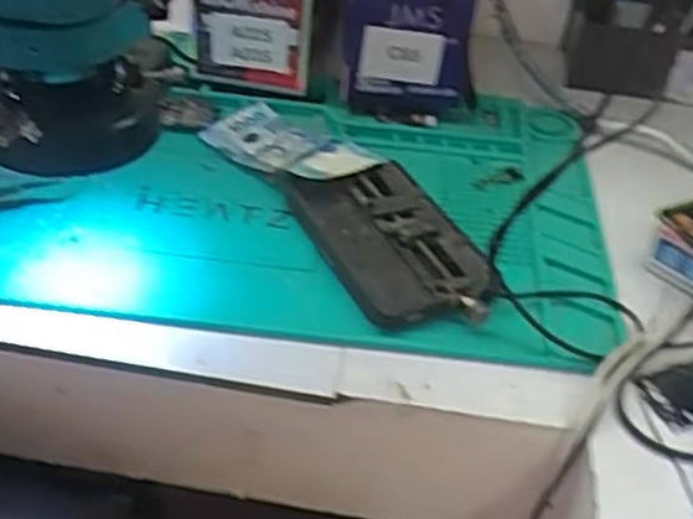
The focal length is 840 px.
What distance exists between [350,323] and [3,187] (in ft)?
0.844

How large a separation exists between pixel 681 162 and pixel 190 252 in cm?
39.9

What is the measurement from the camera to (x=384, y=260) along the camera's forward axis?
519 mm

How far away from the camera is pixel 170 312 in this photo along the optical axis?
1.613 ft

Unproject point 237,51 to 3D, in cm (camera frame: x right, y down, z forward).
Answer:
(-8.6, -16.4, 66.7)

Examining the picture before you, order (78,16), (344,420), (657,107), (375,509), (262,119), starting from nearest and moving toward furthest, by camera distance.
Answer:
(78,16) < (344,420) < (375,509) < (262,119) < (657,107)

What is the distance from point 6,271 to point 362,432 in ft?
0.776

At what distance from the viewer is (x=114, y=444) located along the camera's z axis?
518 millimetres

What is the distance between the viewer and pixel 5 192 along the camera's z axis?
559 millimetres

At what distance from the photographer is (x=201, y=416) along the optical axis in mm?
486

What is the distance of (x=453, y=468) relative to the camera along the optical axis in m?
0.479

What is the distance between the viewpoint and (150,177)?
591mm

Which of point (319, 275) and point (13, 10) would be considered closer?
point (13, 10)

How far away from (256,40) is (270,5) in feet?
0.095

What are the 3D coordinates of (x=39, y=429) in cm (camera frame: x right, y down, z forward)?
(-19.1, 10.6, 51.7)

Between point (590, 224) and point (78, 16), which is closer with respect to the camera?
point (78, 16)

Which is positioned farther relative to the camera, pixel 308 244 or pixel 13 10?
pixel 308 244

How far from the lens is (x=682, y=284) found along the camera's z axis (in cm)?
53.2

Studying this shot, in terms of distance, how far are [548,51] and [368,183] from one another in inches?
12.90

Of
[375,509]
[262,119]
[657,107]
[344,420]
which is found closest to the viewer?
[344,420]

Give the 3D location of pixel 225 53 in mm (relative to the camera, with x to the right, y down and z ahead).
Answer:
(-97, -163, 672)

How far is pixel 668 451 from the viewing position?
1.445 ft

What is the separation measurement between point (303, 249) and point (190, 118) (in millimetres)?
179
